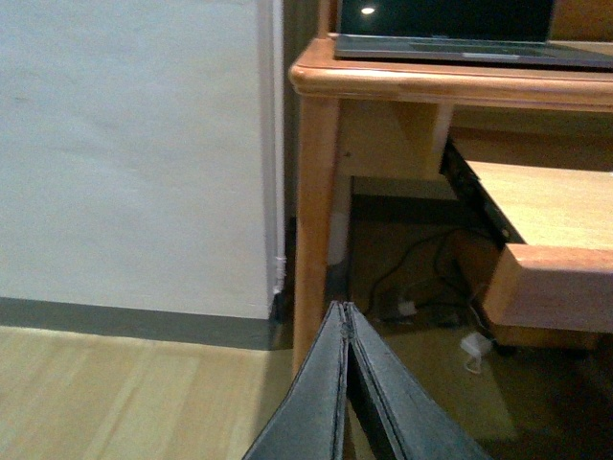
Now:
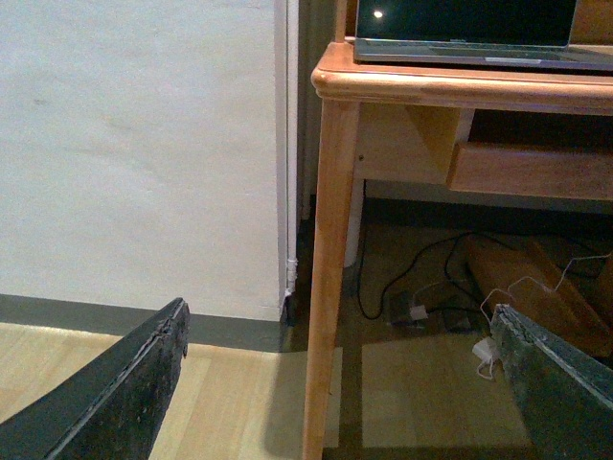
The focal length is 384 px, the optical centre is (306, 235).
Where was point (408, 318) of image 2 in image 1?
[397, 314]
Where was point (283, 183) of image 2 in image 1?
[270, 180]
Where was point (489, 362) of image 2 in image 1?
[478, 357]
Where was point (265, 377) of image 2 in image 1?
[255, 374]
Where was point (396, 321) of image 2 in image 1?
[385, 317]
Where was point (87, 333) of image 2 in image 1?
[75, 334]
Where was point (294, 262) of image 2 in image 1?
[283, 259]
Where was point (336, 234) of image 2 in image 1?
[319, 230]
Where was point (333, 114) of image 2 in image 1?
[313, 110]
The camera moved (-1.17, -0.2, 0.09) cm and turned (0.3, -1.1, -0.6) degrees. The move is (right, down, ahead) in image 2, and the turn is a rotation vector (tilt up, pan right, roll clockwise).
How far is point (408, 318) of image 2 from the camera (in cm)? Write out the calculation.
In image 1: (397, 314)
Lens distortion: small
Without the rotation = (397, 314) rotated by (-0.3, 1.1, 0.6) degrees = (404, 317)
Shift in x = 404 − 408 = -4 px, too small to triangulate
Estimated depth ≈ 113.1 cm
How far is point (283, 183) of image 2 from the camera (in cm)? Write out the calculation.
In image 1: (270, 180)
Lens distortion: small
Without the rotation = (270, 180) rotated by (-0.3, 1.1, 0.6) degrees = (278, 182)
Shift in x = 278 − 283 = -5 px, too small to triangulate
Estimated depth ≈ 77.5 cm
